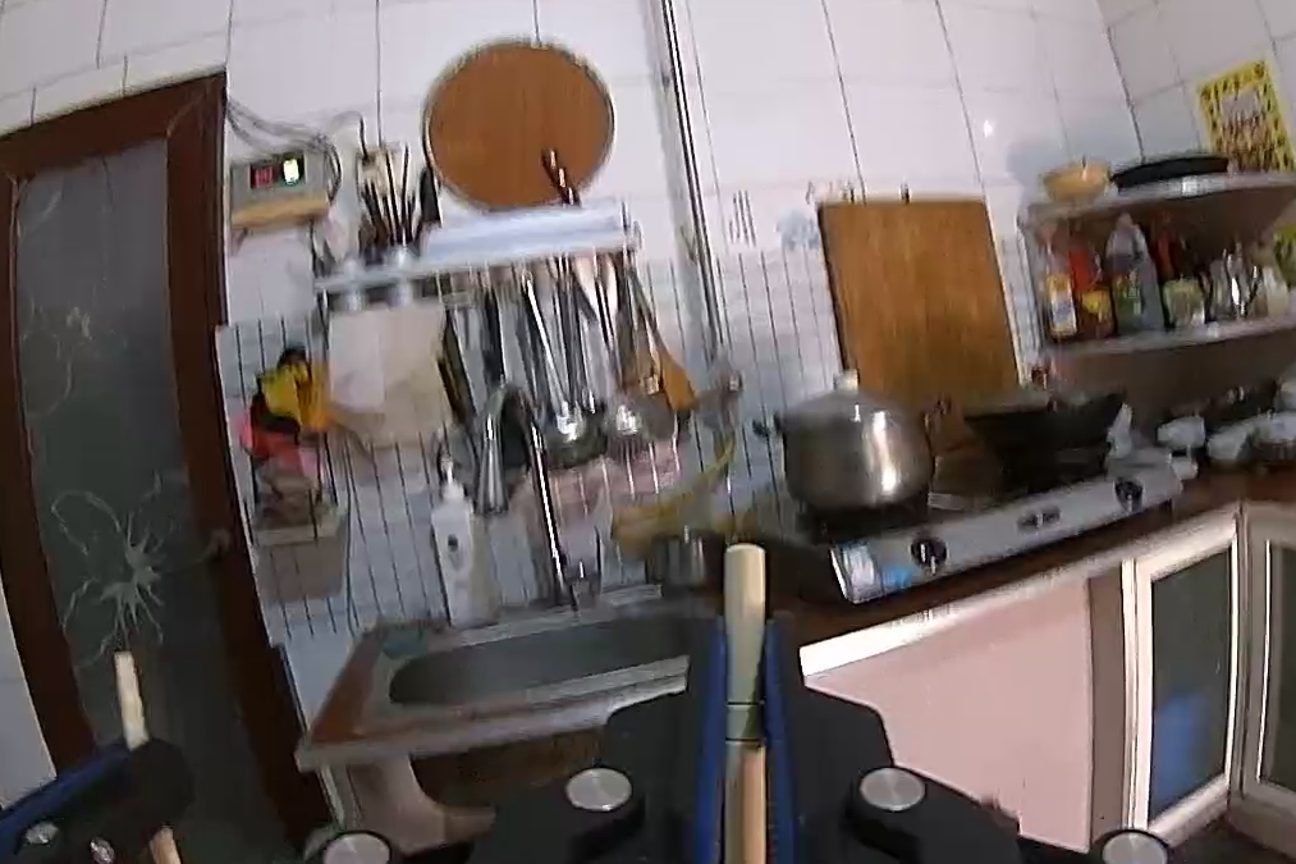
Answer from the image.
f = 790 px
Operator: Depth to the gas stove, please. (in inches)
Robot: 43.5 in.
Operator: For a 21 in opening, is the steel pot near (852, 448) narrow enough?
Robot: Yes.
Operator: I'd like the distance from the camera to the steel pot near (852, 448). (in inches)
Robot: 47.1 in.
